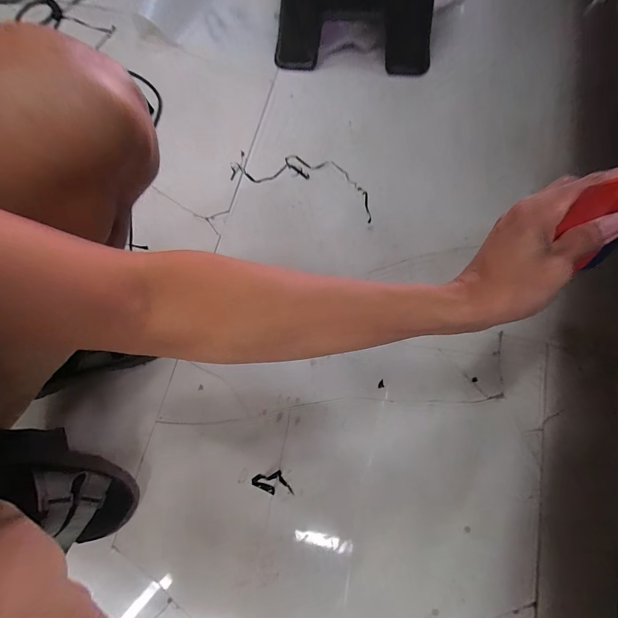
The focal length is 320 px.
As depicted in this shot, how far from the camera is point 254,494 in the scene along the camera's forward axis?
1.618 ft

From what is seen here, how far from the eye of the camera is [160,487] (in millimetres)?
503

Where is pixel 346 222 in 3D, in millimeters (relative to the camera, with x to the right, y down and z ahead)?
(72, -167, 624)

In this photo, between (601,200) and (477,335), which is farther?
(477,335)

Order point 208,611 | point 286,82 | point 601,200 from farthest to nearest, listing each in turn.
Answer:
point 286,82 > point 208,611 > point 601,200

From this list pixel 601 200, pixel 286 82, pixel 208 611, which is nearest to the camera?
pixel 601 200

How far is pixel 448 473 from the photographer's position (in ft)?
1.614

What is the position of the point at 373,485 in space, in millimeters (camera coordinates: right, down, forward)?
(98, 270, 494)

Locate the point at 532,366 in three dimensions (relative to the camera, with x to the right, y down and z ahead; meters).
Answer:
(0.367, 0.094, 0.530)

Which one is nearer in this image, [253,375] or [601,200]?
[601,200]

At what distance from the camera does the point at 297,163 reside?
65.1cm

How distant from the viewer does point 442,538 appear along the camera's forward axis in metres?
0.468

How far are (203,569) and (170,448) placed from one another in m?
0.176

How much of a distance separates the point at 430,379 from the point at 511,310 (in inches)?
13.77

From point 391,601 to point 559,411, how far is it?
14.79 inches

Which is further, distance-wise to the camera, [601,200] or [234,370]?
[234,370]

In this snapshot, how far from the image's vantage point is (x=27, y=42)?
0.174 meters

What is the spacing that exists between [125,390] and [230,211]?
1.214 ft

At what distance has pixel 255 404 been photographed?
1.723 feet

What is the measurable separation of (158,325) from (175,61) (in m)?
0.783

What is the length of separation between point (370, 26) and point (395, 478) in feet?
2.859

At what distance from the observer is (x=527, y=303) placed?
0.205 meters

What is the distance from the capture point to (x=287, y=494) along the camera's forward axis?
491 mm
